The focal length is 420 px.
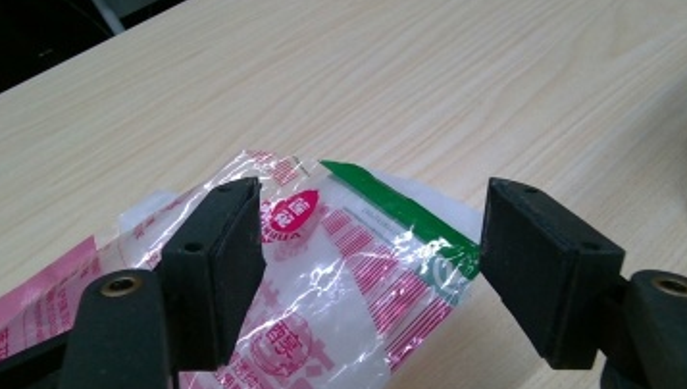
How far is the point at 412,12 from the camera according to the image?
31.8 cm

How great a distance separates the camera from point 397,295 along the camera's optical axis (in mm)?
129

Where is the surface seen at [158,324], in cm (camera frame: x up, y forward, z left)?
(-1.9, 6.2, 2.8)

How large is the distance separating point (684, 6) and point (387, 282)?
272mm

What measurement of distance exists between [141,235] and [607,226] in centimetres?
19.1

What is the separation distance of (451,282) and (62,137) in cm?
30.4

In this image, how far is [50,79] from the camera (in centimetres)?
37.0

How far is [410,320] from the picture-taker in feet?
0.41

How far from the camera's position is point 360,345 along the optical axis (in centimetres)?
12.5

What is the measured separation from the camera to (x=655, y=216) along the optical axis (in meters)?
0.17

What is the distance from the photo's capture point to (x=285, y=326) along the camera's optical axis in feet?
0.43

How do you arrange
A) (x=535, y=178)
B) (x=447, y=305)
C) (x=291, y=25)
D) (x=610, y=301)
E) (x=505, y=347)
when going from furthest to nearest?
(x=291, y=25), (x=535, y=178), (x=505, y=347), (x=447, y=305), (x=610, y=301)

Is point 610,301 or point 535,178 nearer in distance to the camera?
point 610,301

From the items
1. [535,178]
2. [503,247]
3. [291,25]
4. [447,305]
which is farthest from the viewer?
[291,25]

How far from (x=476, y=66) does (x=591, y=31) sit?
0.246 feet

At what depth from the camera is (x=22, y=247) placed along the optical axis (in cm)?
23.7

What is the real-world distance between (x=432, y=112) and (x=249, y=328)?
16.1 centimetres

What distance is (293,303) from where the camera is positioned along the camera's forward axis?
0.13 m

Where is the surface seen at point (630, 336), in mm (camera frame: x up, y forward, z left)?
(-23, 66, -47)

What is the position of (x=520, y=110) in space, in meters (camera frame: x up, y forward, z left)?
(0.045, 0.227, -0.096)

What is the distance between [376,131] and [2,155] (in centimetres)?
27.6

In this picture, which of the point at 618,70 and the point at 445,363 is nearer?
the point at 445,363
